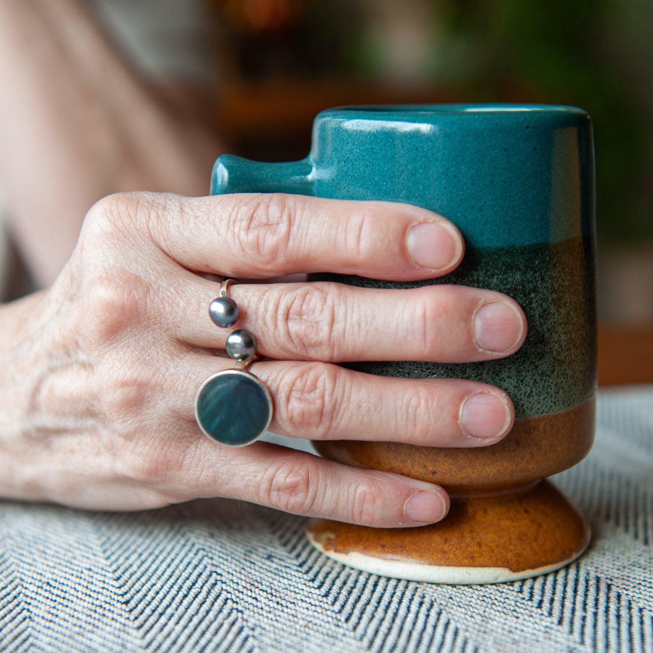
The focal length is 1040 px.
Estimate the physical length of the teal glazed mug at x=508, y=255 from the picture. I need it in inches. Just the number. 4.7
How far from the camera would you say the teal glazed mug at x=508, y=255 is, in inches? Just the number. 10.0
